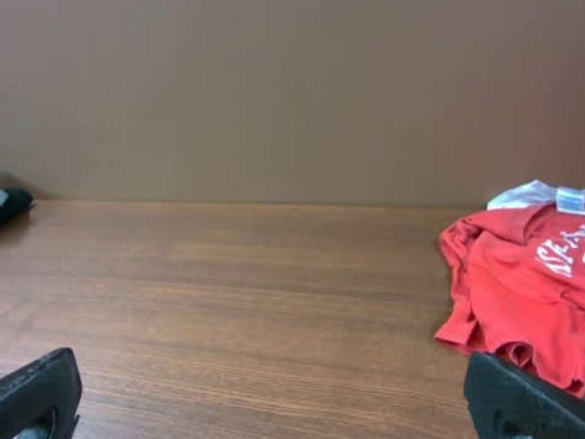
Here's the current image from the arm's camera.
Q: Looking down the gripper's axis, how far ahead of the tips is the red cloth @ (567, 278)?
A: Around 0.264 m forward.
Q: lateral offset of the red cloth @ (567, 278) from the gripper fingers?
A: Roughly 0.279 m to the right for the red cloth @ (567, 278).
